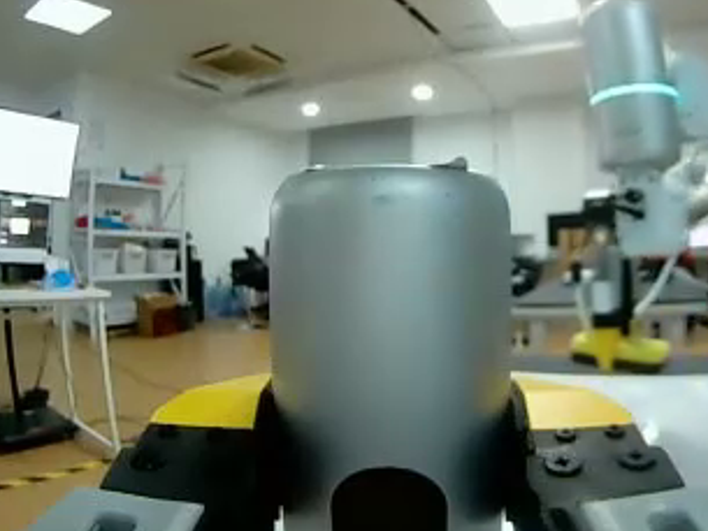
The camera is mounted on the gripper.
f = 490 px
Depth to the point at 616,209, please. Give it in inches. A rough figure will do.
roughly 17 in
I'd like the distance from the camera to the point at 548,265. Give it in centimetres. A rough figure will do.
roughly 448 cm
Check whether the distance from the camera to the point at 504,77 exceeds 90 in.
yes
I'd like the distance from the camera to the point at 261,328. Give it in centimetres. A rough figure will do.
roughly 510 cm
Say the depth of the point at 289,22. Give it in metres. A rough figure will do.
roughly 3.38 m
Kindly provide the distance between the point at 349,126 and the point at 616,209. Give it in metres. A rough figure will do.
roughly 5.60 m
